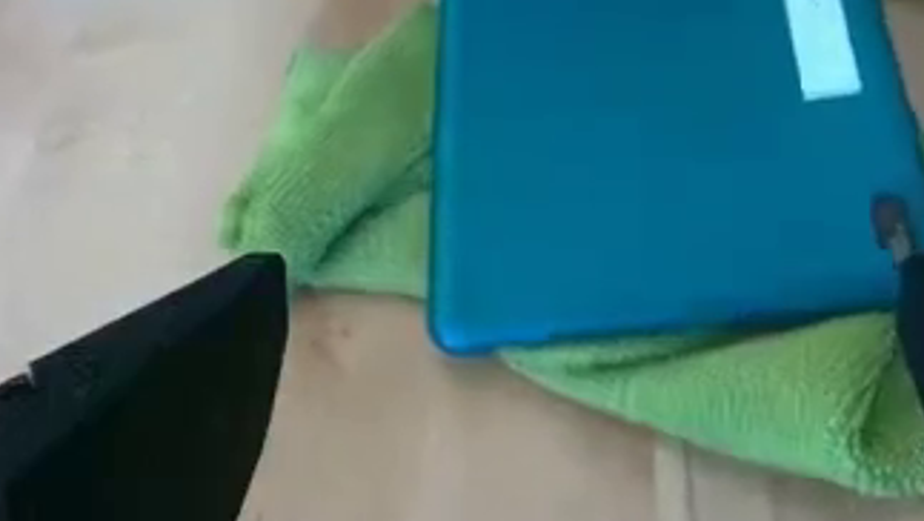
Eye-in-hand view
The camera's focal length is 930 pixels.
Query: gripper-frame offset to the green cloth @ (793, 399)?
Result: right 4.1 centimetres, down 4.7 centimetres, forward 4.4 centimetres
